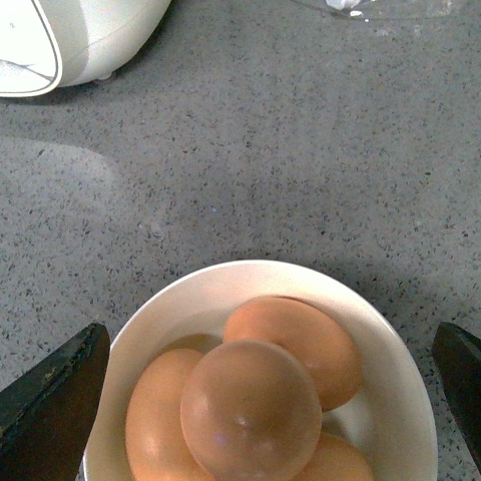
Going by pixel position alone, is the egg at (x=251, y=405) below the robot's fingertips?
Yes.
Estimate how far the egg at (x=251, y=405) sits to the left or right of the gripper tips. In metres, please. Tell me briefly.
Approximately 0.003 m to the left.
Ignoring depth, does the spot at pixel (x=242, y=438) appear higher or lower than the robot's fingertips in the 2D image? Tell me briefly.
The spot at pixel (x=242, y=438) is lower in the 2D image.
